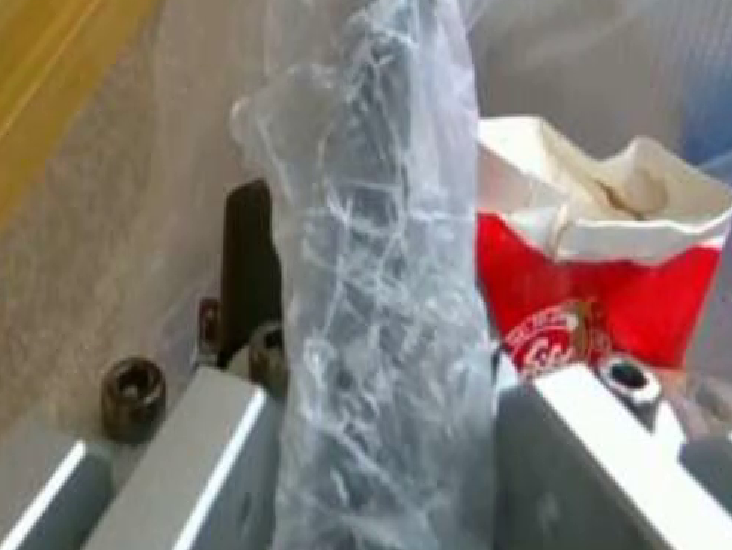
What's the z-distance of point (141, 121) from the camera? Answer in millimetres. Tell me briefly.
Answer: It's roughly 671 mm from the lens.
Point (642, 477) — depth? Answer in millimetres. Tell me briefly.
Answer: Somewhere near 80 mm.
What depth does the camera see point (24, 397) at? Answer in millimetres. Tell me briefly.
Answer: Roughly 531 mm.
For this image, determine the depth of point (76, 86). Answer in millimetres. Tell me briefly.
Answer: It's roughly 618 mm from the lens.
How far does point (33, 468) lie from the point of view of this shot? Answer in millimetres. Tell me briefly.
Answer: Approximately 78 mm.
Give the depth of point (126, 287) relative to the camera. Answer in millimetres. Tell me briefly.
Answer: Maybe 600 mm.
